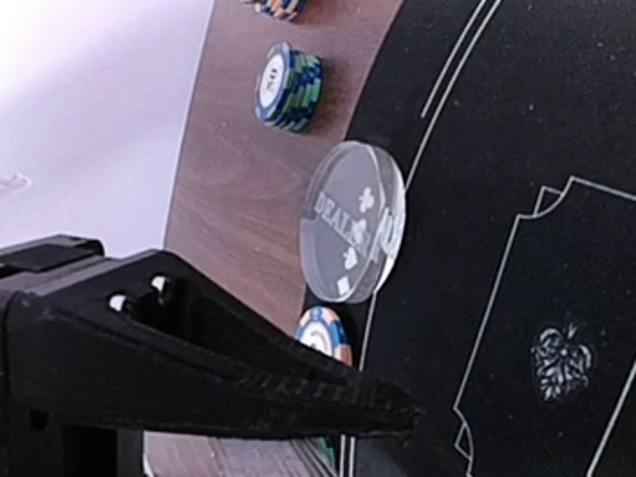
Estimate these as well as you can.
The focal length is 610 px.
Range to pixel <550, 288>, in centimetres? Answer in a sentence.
In camera coordinates, pixel <550, 288> has a depth of 14.4 cm.

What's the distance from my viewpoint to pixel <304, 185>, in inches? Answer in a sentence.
Seen from the camera, pixel <304, 185> lies at a depth of 11.1 in.

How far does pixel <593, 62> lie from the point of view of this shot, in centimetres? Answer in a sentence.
Pixel <593, 62> appears at a camera distance of 14.0 cm.

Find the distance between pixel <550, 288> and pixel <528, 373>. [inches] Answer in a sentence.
Pixel <528, 373> lies at a distance from pixel <550, 288> of about 0.9 in.

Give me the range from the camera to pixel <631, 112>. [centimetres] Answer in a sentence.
Pixel <631, 112> lies at roughly 12.9 cm from the camera.

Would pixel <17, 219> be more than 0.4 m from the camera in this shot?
yes

